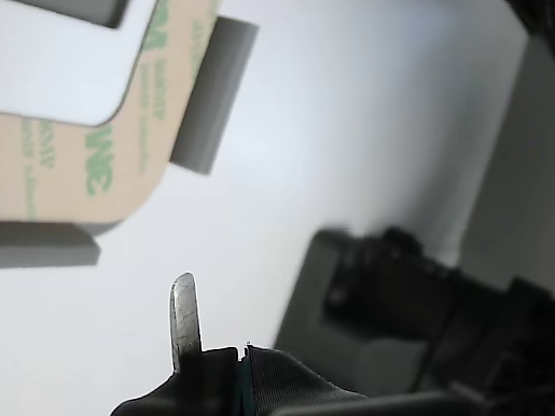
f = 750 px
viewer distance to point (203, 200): 0.39 metres
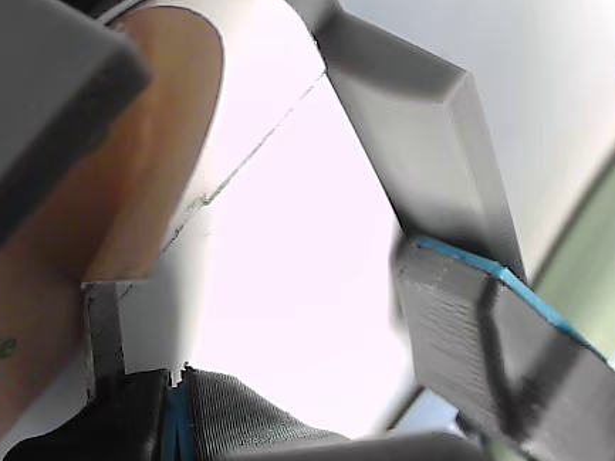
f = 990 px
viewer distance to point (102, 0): 0.09 metres
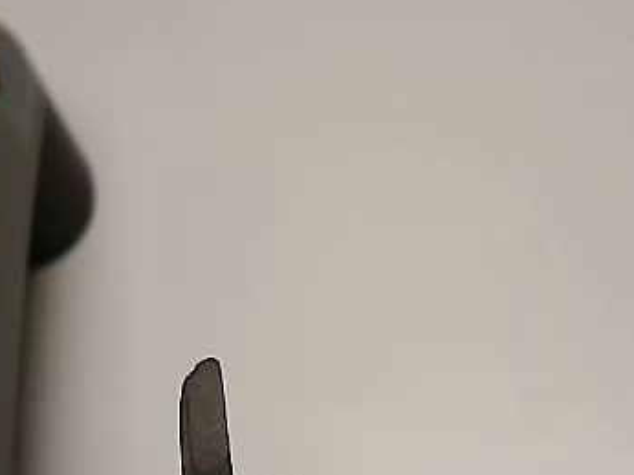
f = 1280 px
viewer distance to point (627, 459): 0.28 metres
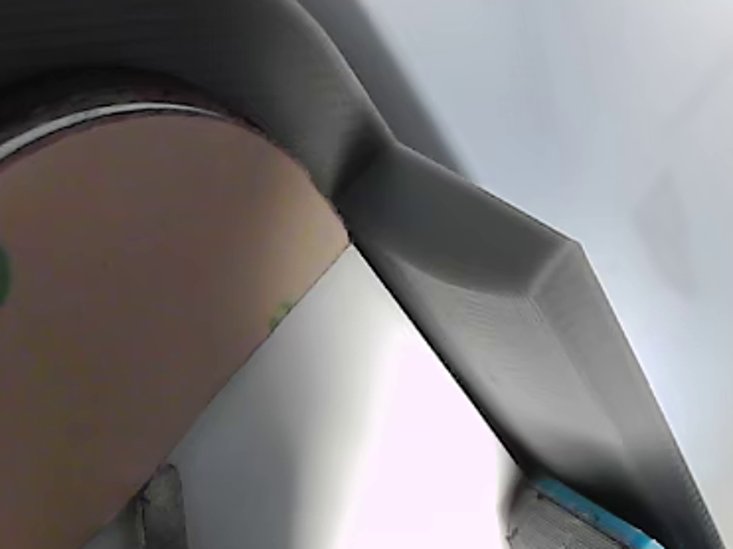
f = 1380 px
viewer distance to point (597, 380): 0.12 metres
